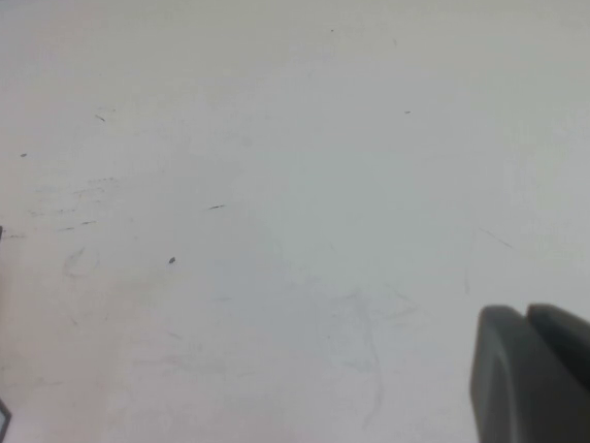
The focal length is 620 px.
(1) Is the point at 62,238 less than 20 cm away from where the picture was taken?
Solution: No
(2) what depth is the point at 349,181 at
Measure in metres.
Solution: Somewhere near 0.365 m.
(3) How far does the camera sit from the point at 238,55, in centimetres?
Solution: Its depth is about 51.6 cm.
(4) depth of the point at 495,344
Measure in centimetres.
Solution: Roughly 10.4 cm from the viewpoint.
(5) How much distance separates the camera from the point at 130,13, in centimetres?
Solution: 61.9 cm or so.
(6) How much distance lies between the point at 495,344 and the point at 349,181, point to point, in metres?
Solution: roughly 0.265 m
